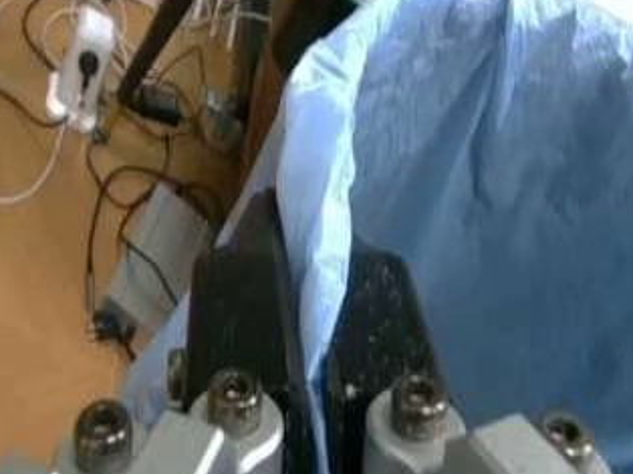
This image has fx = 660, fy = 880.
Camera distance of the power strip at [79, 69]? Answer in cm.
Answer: approximately 113 cm
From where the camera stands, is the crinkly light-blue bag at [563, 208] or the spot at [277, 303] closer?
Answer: the spot at [277, 303]
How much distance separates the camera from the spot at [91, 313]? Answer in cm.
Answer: approximately 102 cm
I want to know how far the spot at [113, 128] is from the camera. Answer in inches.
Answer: approximately 49 in
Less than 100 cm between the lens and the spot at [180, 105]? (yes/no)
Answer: no
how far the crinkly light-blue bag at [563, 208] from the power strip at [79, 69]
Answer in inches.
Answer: approximately 42 in
